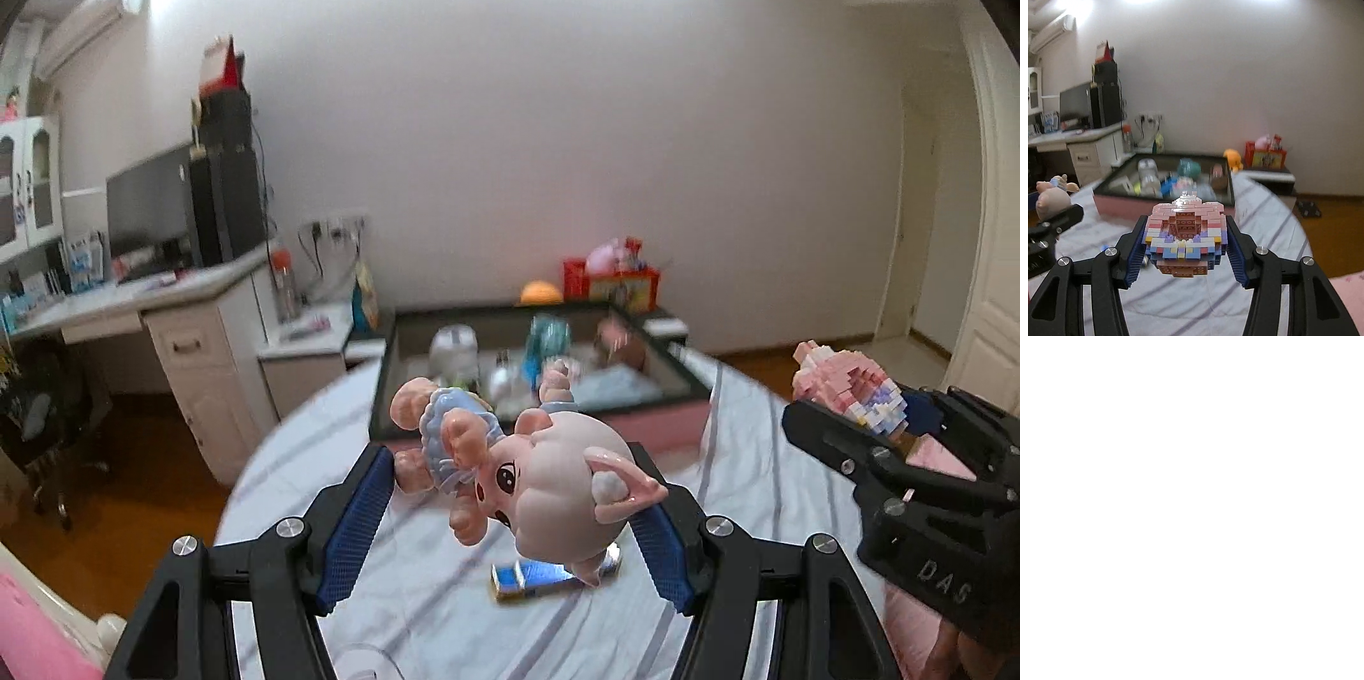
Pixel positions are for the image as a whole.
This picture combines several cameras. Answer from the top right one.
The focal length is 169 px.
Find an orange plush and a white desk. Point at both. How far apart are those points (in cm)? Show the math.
Orange plush: at (1233, 157), depth ~ 120.2 cm
White desk: at (1079, 138), depth ~ 104.4 cm
Offset across the image ~ 114.5 cm
Depth offset = 120.2 - 104.4 = 15.8 cm
Distance = sqrt(offset across the image**2 + depth offset**2) = sqrt(114.5**2 + 15.8**2) = 115.6 cm
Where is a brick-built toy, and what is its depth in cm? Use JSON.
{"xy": [1185, 231], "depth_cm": 10.9}
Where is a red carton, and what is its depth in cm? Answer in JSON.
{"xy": [1267, 154], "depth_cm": 121.7}
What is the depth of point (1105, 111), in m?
1.179
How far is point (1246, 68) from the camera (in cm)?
112.2
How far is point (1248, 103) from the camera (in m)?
1.258
